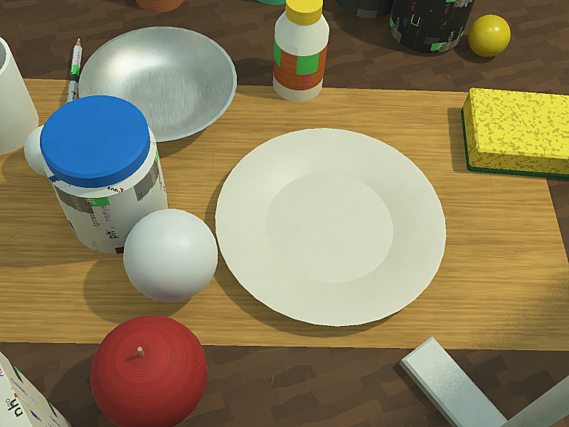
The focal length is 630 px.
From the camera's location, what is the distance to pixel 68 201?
0.43 metres

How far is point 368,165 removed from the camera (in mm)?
533

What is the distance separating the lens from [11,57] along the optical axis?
494 millimetres

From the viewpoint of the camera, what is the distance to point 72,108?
43.2 cm

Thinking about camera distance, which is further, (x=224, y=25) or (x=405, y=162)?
(x=224, y=25)

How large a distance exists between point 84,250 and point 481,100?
355 millimetres

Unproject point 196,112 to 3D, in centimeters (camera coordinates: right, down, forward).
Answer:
(-7.8, -9.0, 56.4)

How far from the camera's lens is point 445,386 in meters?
0.43

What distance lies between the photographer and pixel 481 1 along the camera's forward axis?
26.30 inches

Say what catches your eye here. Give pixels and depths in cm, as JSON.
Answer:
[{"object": "ball", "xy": [488, 35], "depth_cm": 59.3}, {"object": "pencil", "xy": [75, 72], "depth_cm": 57.8}, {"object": "plate", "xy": [330, 227], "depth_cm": 50.6}]

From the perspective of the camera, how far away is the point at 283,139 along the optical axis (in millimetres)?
538

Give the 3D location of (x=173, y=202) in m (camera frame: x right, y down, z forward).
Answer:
(-0.090, -0.009, 0.517)

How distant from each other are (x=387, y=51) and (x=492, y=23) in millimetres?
99

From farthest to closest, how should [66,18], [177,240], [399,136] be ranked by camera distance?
[66,18], [399,136], [177,240]

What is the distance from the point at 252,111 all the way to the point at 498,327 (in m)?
0.28

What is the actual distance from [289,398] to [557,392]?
181 mm

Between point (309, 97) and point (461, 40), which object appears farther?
point (461, 40)

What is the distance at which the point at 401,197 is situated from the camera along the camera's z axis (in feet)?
1.70
